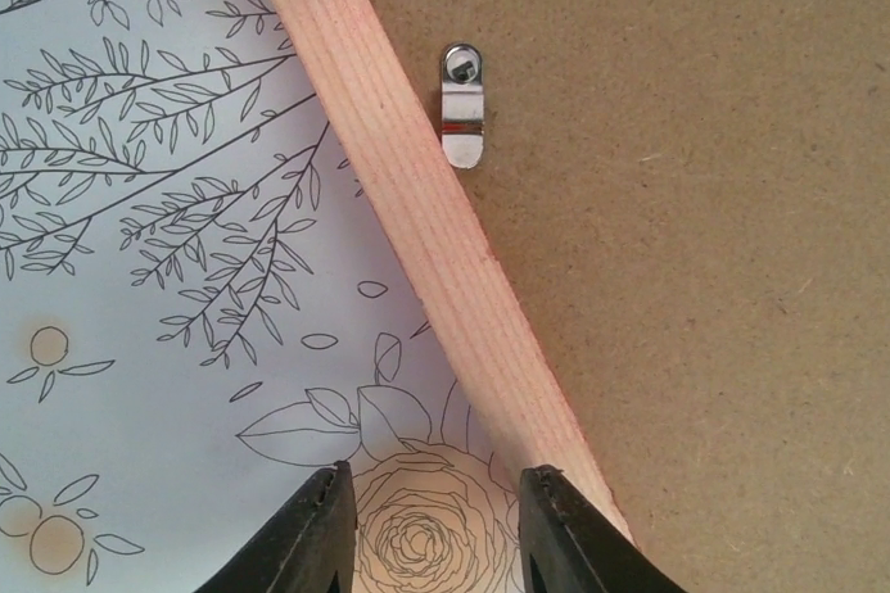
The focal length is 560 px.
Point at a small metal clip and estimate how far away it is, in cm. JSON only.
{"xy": [461, 60], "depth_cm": 10.3}
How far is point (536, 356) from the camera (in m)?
0.10
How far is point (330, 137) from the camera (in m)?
0.12
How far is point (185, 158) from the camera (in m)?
0.12
